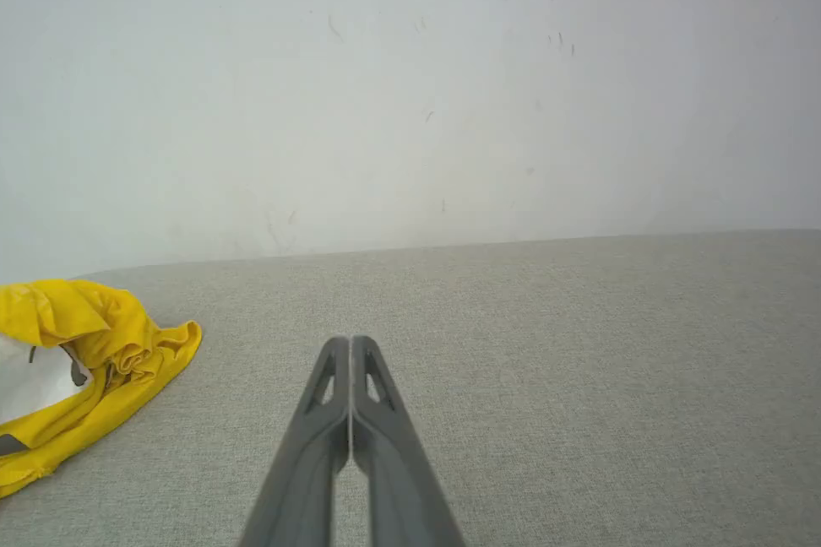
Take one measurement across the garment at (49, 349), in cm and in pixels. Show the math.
True size ≈ 11.9 cm
Edges: (49, 280), (49, 473)
Size in the image = 473 − 280 = 193 px
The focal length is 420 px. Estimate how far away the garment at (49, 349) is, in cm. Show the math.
Depth = focal length × true size / size in the image = 420 × 11.9 / 193 = 25.9 cm
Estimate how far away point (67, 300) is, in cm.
26.0
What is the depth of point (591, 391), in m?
0.274
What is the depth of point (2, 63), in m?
0.486
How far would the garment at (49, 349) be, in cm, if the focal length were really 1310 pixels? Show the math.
Depth = focal length × true size / size in the image = 1310 × 11.9 / 193 = 80.8 cm
